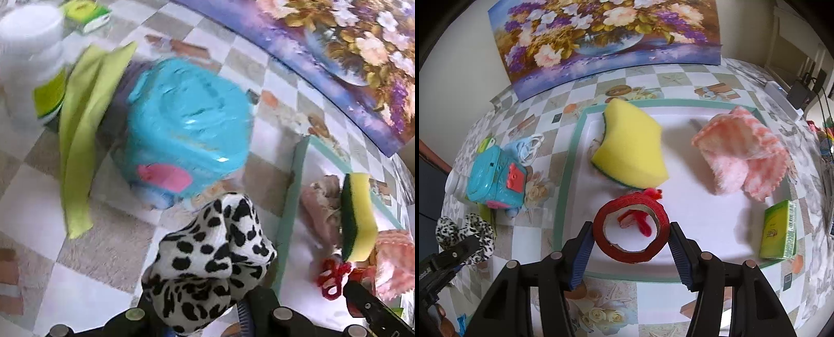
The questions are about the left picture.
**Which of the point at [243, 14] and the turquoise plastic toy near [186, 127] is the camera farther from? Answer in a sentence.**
Depth comparison of the point at [243, 14] and the turquoise plastic toy near [186, 127]: the farther is the point at [243, 14].

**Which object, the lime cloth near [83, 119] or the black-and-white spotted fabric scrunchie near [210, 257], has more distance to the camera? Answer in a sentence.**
Of the two, the lime cloth near [83, 119] and the black-and-white spotted fabric scrunchie near [210, 257], the farther is the lime cloth.

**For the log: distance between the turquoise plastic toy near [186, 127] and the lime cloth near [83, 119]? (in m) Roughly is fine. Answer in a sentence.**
From the turquoise plastic toy near [186, 127] to the lime cloth near [83, 119] it is 0.08 m.

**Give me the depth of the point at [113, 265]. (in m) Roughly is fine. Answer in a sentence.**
The distance from the camera to the point at [113, 265] is 0.17 m.

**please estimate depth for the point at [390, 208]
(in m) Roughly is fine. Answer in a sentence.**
In this image, the depth of the point at [390, 208] is roughly 0.41 m.

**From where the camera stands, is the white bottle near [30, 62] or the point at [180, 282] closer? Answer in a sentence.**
Between the point at [180, 282] and the white bottle near [30, 62], the nearer to the camera turns out to be the point at [180, 282].

